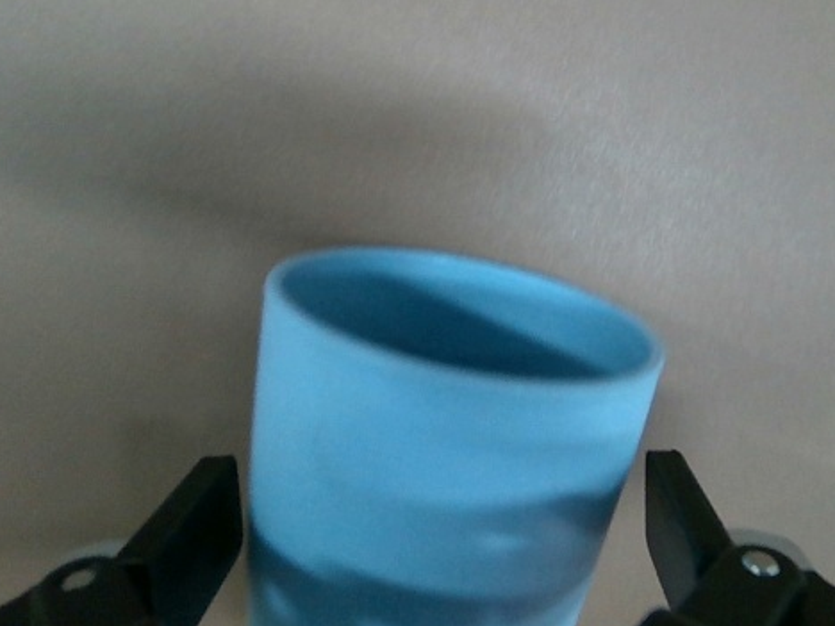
How far do you have to raise or lower the gripper, in its own frame, to point straight at the cup at pixel [452, 402], in centimeters? Answer in JSON. Use signs: + is up. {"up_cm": 3.8}
Could you tell me how far to the left or right the cup at pixel [452, 402] is from the fingers, in centimeters? Answer in JSON. Positive means right. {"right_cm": 0.5}
